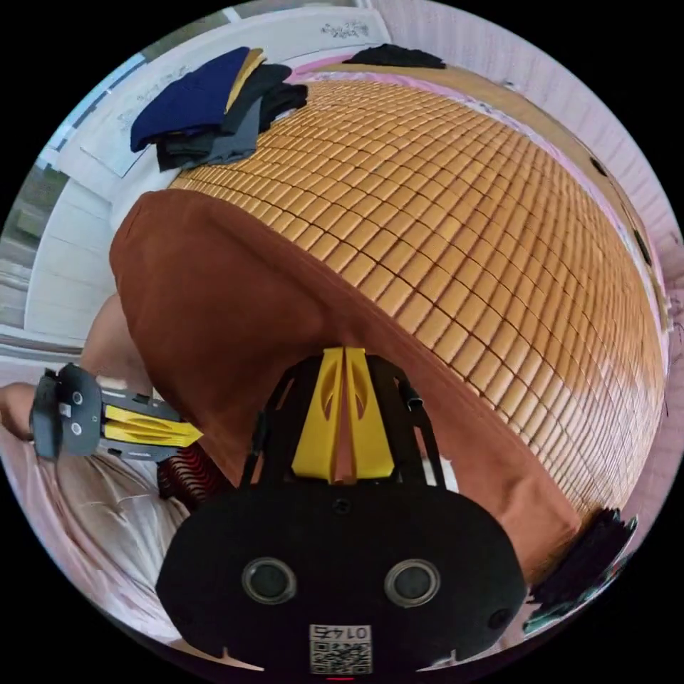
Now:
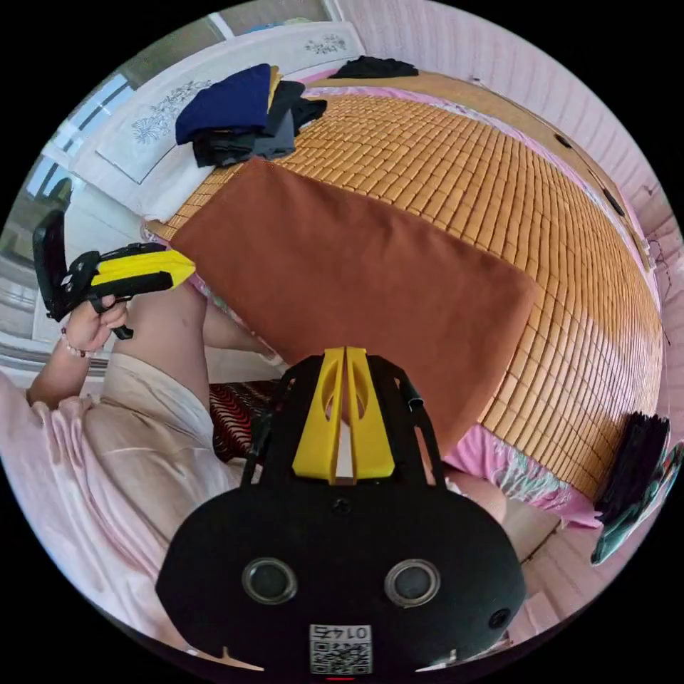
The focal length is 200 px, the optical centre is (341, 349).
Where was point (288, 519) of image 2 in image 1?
on the gripper
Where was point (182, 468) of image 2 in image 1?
moved
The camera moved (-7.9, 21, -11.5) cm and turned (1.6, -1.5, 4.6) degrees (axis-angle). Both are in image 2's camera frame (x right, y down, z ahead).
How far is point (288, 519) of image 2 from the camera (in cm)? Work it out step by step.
In image 1: it moves with the camera, so can't triangulate
Depth by eye ≈ 4.0 cm
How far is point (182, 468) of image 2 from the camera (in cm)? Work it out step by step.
In image 1: it moved, so can't triangulate
Depth by eye ≈ 17.6 cm
